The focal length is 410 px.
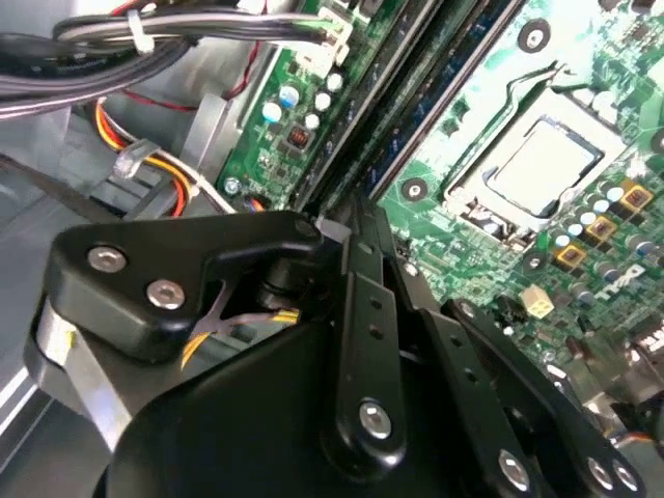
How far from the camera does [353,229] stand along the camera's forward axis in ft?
0.466

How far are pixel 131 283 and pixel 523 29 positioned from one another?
15.9cm

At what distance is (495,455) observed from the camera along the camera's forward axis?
0.221 feet

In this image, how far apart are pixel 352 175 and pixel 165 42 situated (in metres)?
0.093

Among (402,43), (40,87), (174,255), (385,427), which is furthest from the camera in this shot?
(402,43)

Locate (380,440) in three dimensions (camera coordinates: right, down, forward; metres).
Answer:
(0.007, 0.029, 0.062)

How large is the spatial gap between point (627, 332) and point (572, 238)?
0.264 ft

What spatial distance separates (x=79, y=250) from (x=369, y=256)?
74 millimetres

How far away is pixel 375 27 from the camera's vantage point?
15.4 centimetres

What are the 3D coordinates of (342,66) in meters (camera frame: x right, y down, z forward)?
(0.005, -0.068, 0.157)

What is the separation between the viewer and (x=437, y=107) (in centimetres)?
15.8

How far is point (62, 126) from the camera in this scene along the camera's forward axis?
0.138m

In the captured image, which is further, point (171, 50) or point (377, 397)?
point (171, 50)

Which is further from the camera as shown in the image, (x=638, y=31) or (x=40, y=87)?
(x=638, y=31)

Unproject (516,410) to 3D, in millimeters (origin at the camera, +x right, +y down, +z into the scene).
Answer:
(46, 40, 100)

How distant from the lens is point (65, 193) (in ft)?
0.421

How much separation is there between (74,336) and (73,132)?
0.113 meters

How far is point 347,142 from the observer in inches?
6.89

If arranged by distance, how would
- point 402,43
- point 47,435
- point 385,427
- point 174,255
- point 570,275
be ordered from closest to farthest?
point 385,427 < point 174,255 < point 402,43 < point 47,435 < point 570,275

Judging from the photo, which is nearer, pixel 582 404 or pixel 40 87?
pixel 40 87

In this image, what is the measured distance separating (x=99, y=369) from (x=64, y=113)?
106mm

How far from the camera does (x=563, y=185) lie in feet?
0.588

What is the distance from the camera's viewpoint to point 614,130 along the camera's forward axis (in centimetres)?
16.7
